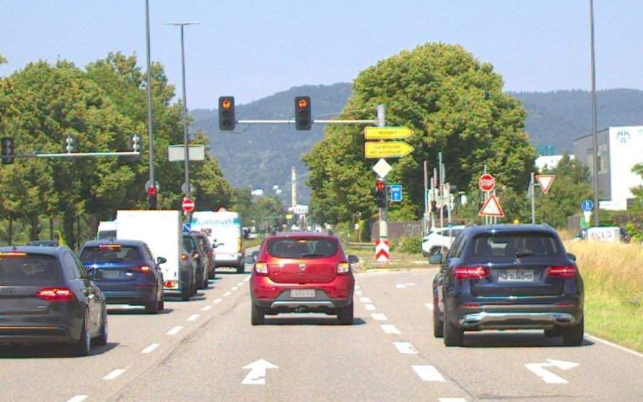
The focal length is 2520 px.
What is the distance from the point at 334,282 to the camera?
4087 centimetres

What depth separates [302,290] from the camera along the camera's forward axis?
40.9m

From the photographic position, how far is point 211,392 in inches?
941

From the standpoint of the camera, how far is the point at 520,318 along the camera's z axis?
32.3 m

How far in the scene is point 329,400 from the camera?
22594mm

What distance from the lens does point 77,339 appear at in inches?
1217

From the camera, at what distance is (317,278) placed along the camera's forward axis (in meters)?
40.9

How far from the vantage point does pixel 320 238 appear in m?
41.2
